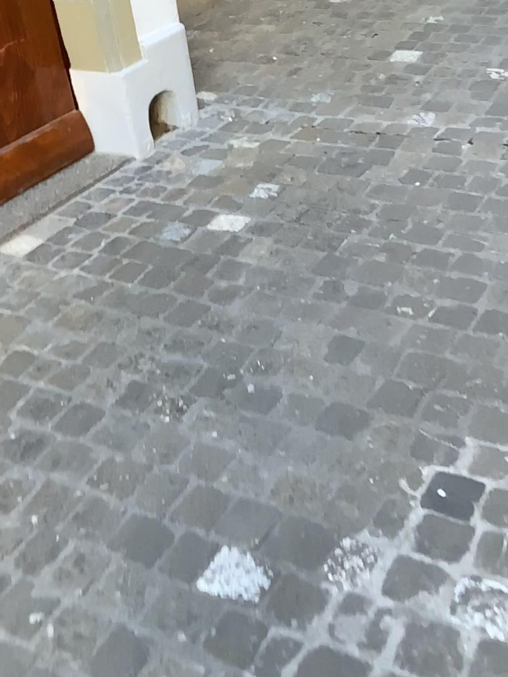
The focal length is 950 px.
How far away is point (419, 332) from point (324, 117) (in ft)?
4.29

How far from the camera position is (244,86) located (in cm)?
358

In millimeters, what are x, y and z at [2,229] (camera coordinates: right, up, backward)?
(-752, 325, -2830)

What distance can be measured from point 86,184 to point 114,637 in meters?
1.76

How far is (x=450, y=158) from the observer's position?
113 inches

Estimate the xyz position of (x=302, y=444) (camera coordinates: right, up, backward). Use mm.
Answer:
(95, -207, -1908)

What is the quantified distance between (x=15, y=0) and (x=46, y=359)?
49.2 inches

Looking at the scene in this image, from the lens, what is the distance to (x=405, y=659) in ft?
4.84

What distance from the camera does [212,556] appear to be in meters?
1.69

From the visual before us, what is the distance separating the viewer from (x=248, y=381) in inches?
82.5

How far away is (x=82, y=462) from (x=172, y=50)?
170cm

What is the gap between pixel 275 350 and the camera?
2.18 meters

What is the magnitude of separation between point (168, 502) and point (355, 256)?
93cm

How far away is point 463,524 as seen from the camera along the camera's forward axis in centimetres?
168

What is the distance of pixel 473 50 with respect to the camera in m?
3.60

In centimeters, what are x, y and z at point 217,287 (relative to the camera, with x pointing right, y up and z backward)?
(-9, 13, -242)

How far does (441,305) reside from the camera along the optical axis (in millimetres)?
2236
